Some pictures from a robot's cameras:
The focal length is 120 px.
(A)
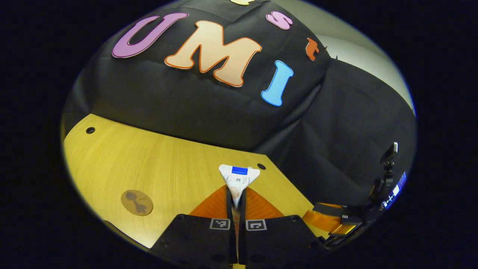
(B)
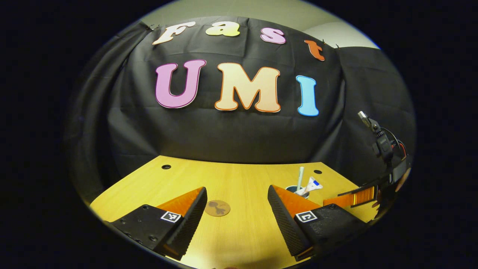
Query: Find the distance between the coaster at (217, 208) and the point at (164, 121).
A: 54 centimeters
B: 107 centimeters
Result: A
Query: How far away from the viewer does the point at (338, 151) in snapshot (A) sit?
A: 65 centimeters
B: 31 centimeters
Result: A
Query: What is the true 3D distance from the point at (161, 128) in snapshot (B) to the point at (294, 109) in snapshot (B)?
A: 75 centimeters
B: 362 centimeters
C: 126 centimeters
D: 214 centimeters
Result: A
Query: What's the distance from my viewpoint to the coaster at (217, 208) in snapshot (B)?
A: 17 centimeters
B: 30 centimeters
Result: B
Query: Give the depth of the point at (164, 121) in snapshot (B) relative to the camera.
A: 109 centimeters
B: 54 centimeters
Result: B
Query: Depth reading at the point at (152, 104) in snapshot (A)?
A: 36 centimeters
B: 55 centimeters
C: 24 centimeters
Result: A
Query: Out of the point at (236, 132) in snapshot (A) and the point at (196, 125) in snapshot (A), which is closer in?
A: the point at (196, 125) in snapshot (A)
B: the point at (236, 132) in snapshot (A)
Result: A
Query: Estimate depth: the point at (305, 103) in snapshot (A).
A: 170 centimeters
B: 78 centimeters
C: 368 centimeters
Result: B
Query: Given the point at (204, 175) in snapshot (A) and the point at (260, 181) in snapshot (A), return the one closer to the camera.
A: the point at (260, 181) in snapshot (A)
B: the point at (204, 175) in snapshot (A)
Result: B
